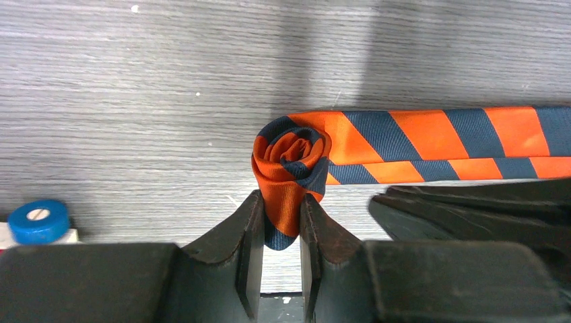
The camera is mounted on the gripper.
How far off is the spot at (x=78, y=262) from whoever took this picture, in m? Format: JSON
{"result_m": 0.033}
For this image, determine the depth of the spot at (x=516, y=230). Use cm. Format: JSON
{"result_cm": 8.7}
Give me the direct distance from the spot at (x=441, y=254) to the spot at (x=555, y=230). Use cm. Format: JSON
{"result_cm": 7.6}
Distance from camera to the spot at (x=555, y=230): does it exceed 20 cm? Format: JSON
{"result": false}
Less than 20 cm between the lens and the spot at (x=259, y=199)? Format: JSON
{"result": true}
